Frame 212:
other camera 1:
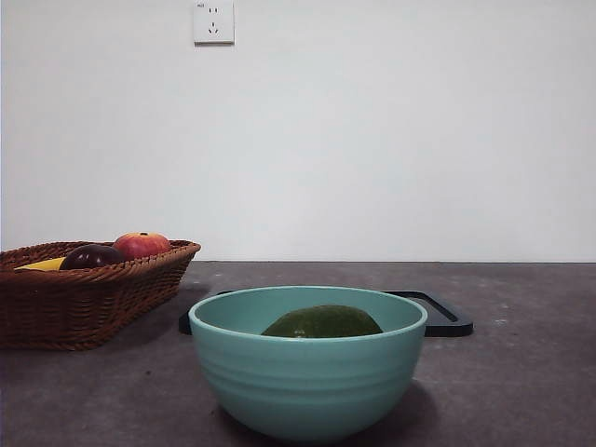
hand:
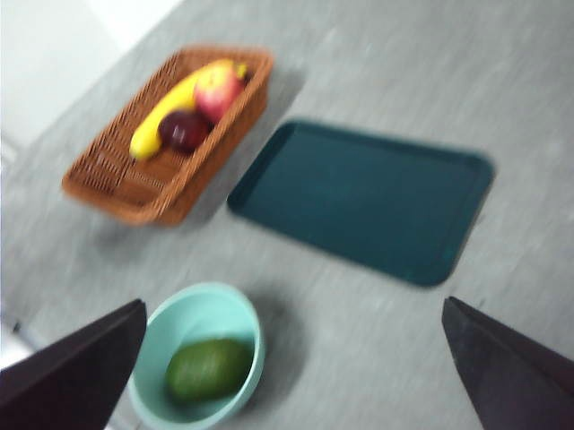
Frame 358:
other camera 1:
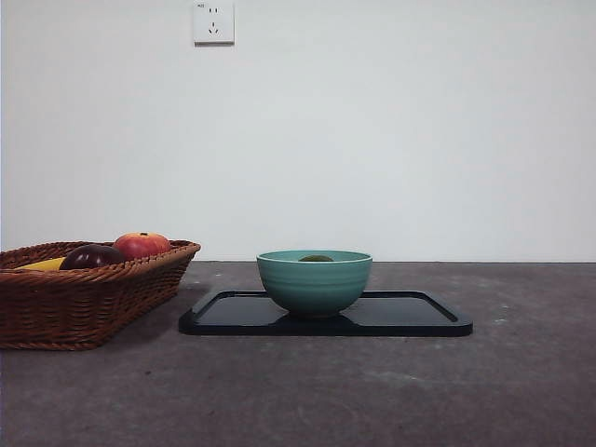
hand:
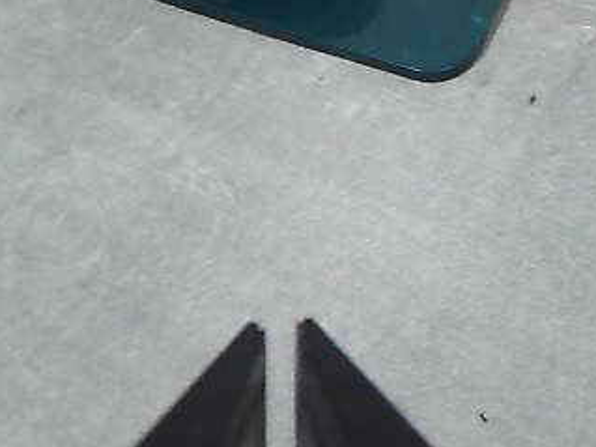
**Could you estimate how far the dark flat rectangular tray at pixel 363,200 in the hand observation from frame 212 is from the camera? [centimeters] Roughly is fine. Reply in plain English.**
Its depth is about 44 cm.

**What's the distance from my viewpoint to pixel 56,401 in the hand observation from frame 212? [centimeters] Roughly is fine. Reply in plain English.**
About 8 cm.

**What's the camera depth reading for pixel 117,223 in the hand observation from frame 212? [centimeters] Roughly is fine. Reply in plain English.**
54 cm or so.

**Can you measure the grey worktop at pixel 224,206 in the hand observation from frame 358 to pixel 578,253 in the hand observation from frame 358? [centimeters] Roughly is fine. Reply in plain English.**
That's roughly 16 cm.

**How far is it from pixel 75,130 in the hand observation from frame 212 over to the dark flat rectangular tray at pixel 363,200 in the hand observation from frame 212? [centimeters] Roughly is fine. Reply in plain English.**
54 cm or so.

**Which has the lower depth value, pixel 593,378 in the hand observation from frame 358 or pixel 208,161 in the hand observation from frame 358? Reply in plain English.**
Pixel 593,378 in the hand observation from frame 358 is closest.

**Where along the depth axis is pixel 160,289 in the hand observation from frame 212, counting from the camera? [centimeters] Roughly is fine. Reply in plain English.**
Looks like 45 cm.

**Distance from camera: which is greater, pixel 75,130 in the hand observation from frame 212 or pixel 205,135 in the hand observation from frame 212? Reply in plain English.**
Farther: pixel 75,130 in the hand observation from frame 212

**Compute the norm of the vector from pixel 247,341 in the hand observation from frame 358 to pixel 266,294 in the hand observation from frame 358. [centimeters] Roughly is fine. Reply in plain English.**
26 cm

